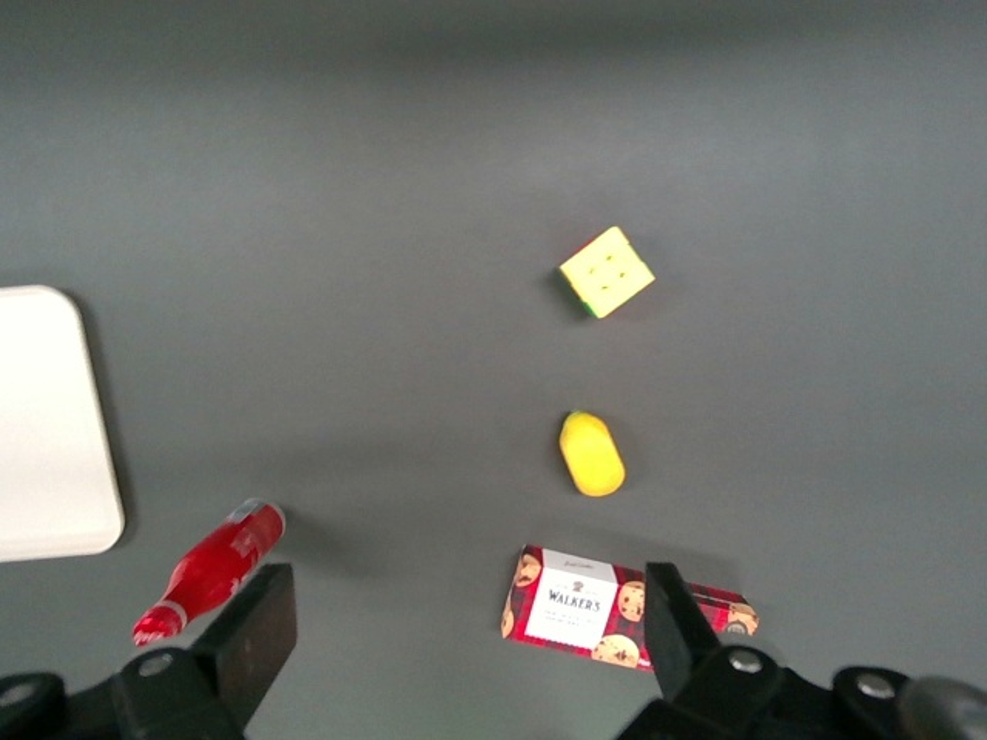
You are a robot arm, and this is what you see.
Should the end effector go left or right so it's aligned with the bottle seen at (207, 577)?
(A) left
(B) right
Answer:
A
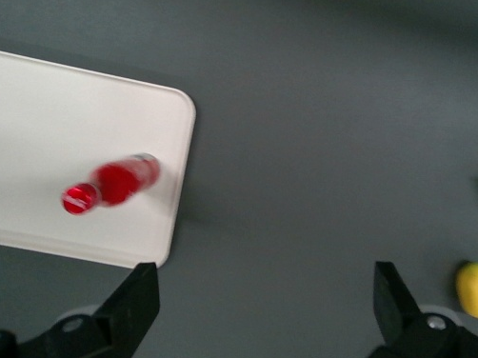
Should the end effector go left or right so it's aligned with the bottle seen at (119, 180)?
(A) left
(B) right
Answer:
A
